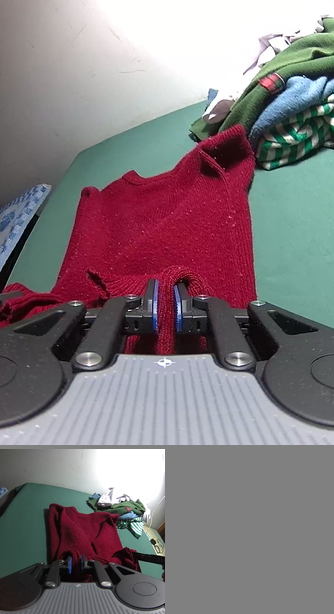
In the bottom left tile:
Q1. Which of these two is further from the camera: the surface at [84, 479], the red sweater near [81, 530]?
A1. The surface at [84, 479] is deeper.

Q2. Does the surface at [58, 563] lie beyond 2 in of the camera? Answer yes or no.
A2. Yes.

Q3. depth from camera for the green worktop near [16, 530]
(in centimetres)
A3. Depth: 23.1 cm.

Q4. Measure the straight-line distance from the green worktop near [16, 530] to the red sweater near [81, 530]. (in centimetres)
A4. I get 19.7 cm.

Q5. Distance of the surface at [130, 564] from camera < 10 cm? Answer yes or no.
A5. No.

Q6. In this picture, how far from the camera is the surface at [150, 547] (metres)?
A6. Estimated at 0.457 m.

